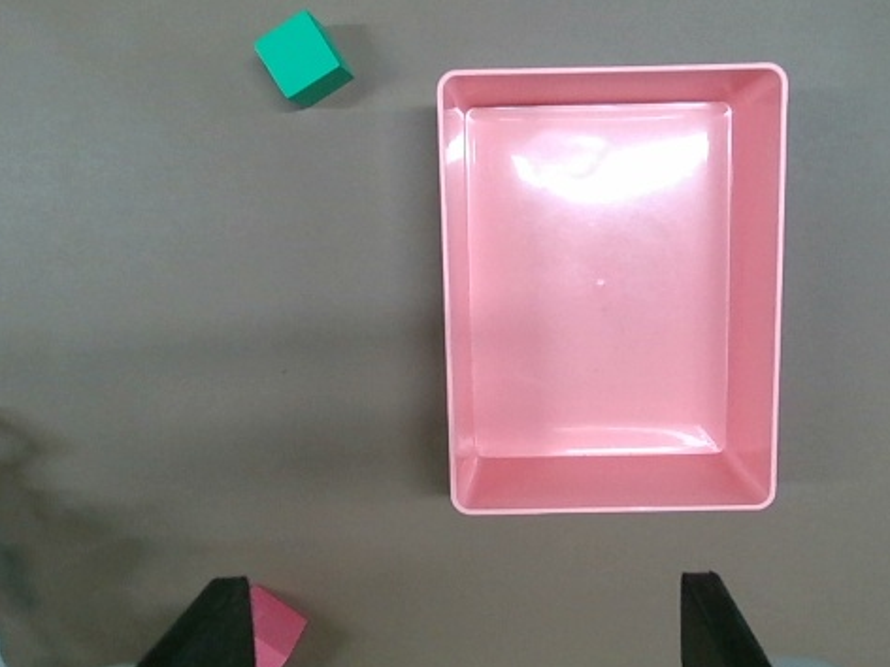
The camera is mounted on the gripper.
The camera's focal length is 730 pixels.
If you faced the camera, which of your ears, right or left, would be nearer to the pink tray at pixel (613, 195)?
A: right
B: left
B: left

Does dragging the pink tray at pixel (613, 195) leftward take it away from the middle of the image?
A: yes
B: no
B: no

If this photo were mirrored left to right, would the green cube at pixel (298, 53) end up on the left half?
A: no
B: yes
A: no

